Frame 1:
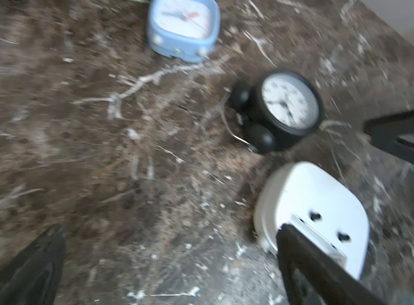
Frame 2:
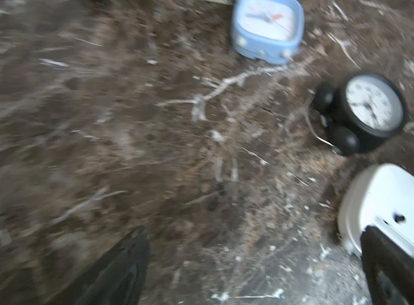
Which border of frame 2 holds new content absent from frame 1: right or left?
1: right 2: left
2: left
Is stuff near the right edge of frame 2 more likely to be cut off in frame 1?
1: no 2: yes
1: no
